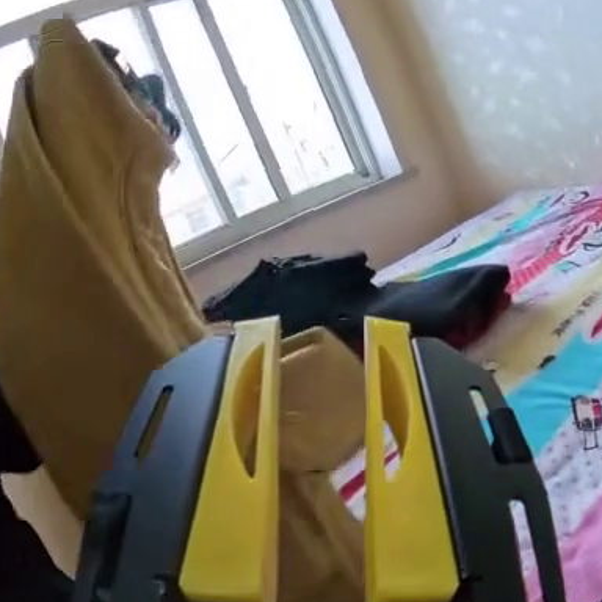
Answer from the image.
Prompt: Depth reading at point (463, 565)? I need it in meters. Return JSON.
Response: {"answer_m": 0.06}

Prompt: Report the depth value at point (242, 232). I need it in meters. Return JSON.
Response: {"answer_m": 2.11}

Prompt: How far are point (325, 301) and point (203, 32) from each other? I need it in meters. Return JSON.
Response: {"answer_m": 1.78}

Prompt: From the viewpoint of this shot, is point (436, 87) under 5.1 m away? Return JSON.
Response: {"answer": true}

